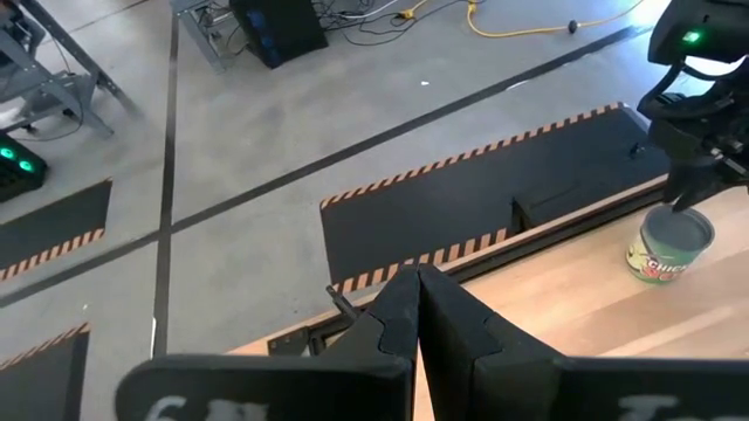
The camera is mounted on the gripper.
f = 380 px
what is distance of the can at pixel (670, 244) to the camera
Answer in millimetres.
About 414 millimetres

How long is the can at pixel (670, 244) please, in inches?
About 3.9 inches

